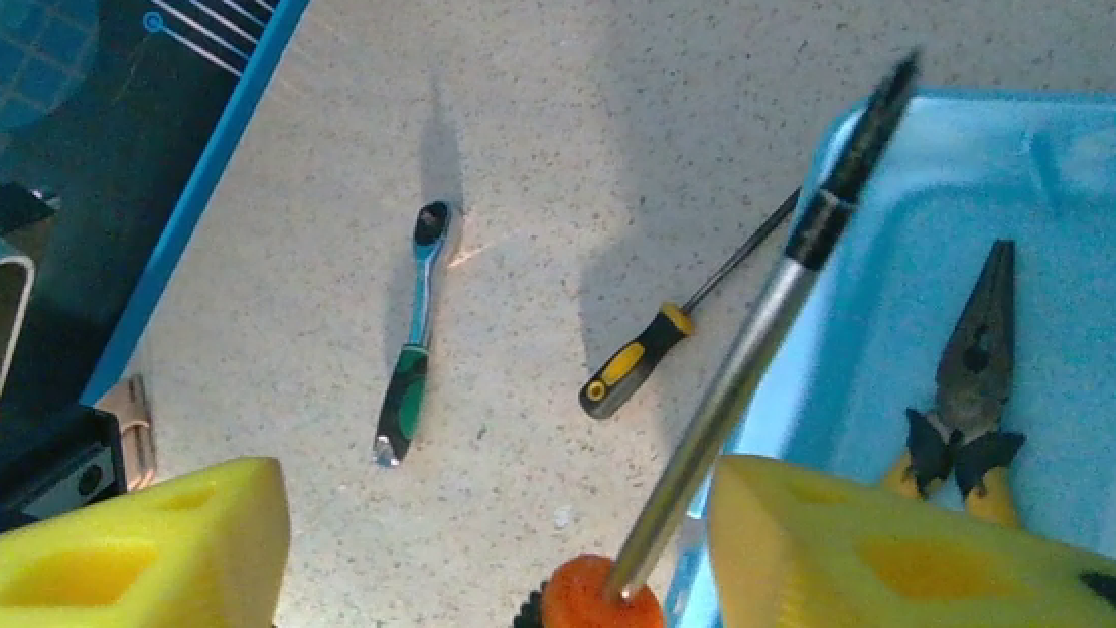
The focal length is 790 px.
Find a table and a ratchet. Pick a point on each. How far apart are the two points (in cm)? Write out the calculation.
Table: pixel (643, 17), depth ~ 44.0 cm
Ratchet: pixel (409, 359), depth ~ 42.8 cm
Offset in the image plane ~ 22.9 cm
Depth offset = 44.0 - 42.8 = 1.2 cm
Straight-line distance = sqrt(offset in the image plane**2 + depth offset**2) = sqrt(22.9**2 + 1.2**2) = 22.9 cm
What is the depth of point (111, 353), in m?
0.71
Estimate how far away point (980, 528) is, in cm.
7.0
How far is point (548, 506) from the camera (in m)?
0.35
